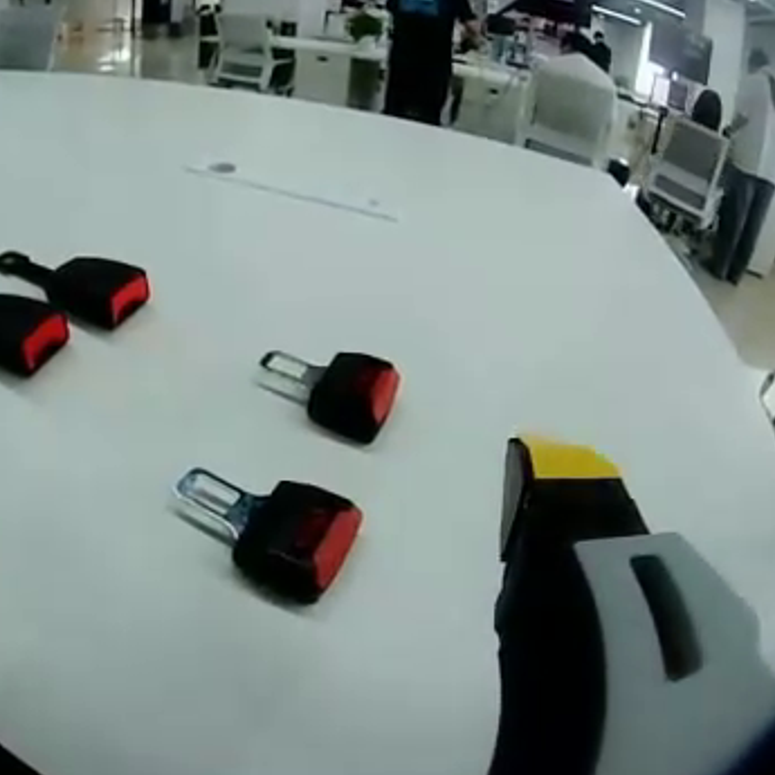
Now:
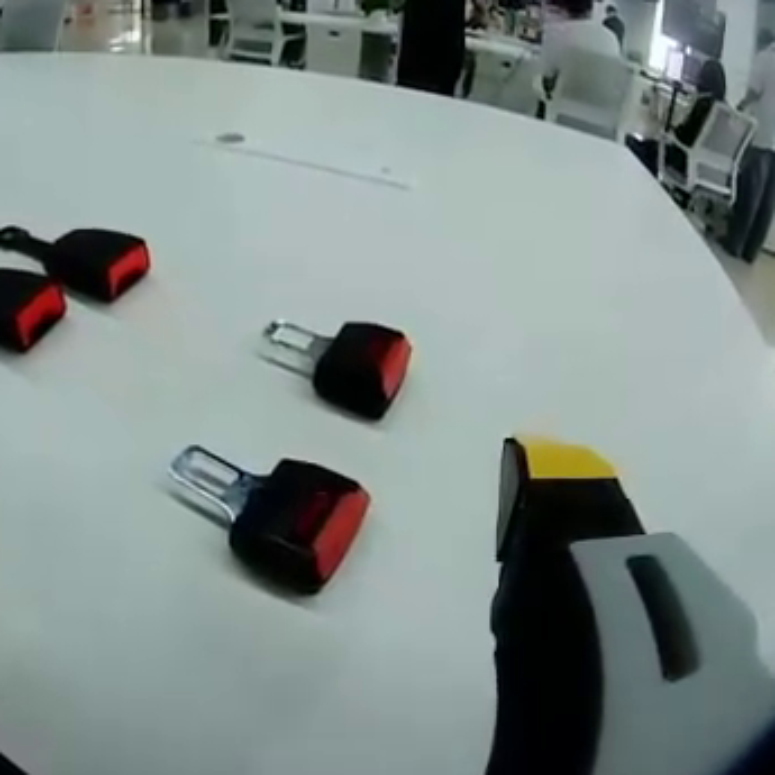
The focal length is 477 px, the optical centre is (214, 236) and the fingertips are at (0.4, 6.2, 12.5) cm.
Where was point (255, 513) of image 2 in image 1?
[256, 530]
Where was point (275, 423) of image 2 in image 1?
[271, 447]
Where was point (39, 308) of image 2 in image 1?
[43, 335]
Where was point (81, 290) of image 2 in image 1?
[84, 318]
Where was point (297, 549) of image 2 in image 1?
[297, 561]
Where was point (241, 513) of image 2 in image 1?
[243, 530]
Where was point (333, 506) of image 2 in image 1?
[330, 523]
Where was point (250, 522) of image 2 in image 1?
[252, 538]
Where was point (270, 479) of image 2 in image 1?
[270, 499]
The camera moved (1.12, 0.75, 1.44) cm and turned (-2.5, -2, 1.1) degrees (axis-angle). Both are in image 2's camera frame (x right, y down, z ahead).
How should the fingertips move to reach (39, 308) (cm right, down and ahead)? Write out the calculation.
In image 1: (43, 335)
Lens distortion: small
Without the rotation = (43, 335) rotated by (2.5, 2, -1.1) degrees = (65, 315)
Shift in x = 65 - 39 = 26 px
Pixels from centre = 65 - 214 = -149 px
Depth = (focal length · move right - pixels from centre · move ahead) / shift = (477 · 1.12 - (-149) · 1.44) / 26 = (534.24 - (-214.56)) / 26 = 748.8 / 26 = 28.8 cm
Right of the camera ≈ -11.2 cm
Down from the camera ≈ 4.6 cm
Offset = (right, down, depth) - fingertips = (-11.2, 4.6, 28.8) - (0.4, 6.2, 12.5) = (-11.6, -1.6, 16.3) cm
If I closed now, would that point be between the fingertips? no
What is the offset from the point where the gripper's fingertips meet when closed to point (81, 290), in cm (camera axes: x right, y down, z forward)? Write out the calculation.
In image 1: (84, 318)
Lens distortion: too large to triangulate
Estimated depth ≈ 34.5 cm
Right of the camera ≈ -9.9 cm
Down from the camera ≈ 4.1 cm
Offset = (right, down, depth) - fingertips = (-9.9, 4.1, 34.5) - (0.4, 6.2, 12.5) = (-10.3, -2.1, 22.0) cm
If I closed now, would that point be between the fingertips? no
